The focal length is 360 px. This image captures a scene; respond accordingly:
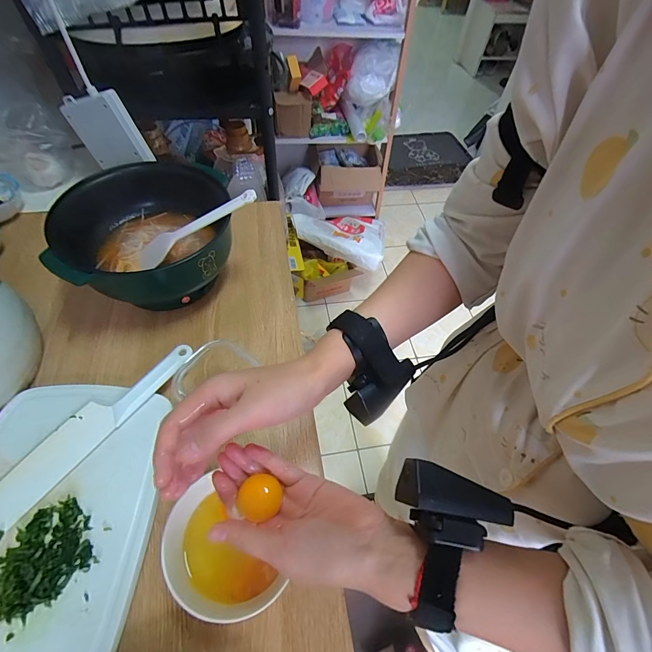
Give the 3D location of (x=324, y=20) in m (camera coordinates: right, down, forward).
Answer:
(-0.005, -1.003, 1.172)

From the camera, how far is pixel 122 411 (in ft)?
1.362

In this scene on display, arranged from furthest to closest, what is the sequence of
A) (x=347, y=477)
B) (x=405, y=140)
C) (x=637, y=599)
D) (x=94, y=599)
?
1. (x=405, y=140)
2. (x=347, y=477)
3. (x=94, y=599)
4. (x=637, y=599)

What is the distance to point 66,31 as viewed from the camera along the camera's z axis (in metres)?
0.515

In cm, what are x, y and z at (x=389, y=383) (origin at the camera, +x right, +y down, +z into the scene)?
(5.5, 4.9, 30.6)

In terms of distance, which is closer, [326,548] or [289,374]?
[326,548]

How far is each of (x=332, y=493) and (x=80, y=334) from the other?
431 mm

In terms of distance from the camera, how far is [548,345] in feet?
0.739

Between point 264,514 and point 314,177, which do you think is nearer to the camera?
point 264,514

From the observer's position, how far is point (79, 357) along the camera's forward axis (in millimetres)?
479

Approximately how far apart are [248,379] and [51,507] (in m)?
0.281

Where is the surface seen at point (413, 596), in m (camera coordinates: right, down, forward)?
(0.053, 0.165, 0.219)

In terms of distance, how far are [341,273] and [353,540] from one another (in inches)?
47.09

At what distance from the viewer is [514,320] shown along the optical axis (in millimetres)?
257

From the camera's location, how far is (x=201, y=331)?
0.513m

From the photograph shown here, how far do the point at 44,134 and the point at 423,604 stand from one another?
0.829 metres

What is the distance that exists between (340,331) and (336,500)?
131 mm

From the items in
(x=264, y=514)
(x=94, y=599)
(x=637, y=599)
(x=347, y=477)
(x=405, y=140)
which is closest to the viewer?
(x=637, y=599)

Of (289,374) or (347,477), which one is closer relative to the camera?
(289,374)

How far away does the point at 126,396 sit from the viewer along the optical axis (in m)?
0.425

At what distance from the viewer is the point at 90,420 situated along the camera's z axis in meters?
0.407

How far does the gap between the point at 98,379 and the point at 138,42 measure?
1.720ft

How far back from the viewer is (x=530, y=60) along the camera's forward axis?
195 mm
